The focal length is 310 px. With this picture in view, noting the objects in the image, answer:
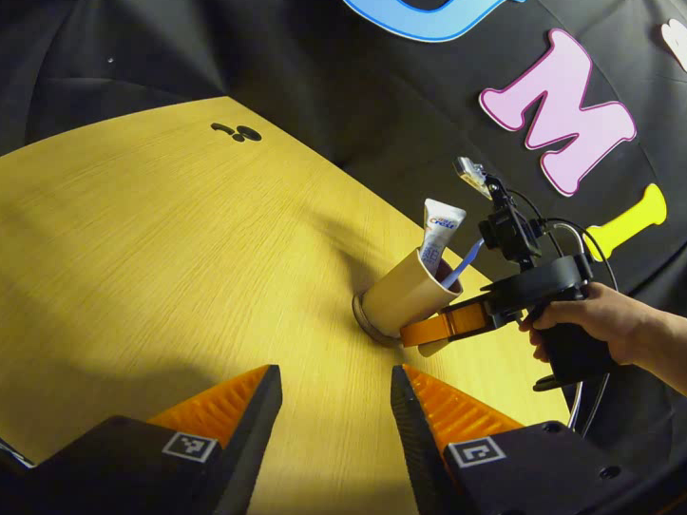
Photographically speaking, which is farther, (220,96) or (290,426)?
(220,96)

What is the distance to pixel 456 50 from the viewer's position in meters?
0.408

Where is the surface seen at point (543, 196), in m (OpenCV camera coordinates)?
(0.470, -0.154, 0.587)

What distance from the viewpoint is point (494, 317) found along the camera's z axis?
252mm

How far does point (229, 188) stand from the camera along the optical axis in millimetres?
355

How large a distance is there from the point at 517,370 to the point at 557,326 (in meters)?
0.365

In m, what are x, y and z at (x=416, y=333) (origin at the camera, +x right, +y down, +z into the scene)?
(0.079, 0.095, 0.314)

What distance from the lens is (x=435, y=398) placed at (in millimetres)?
112

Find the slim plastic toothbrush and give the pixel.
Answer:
[466,262]

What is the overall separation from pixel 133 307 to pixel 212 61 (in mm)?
578

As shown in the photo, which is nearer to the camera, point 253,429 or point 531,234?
point 253,429

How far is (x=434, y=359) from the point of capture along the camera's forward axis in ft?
1.208

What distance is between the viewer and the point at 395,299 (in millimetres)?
323

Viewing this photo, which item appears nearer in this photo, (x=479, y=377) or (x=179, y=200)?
(x=179, y=200)

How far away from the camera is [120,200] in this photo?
229mm

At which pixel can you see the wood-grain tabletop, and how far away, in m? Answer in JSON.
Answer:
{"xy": [116, 267], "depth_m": 0.191}

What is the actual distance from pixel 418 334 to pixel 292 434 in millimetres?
178

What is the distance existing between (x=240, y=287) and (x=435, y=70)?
21.00 inches

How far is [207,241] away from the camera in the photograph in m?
0.276
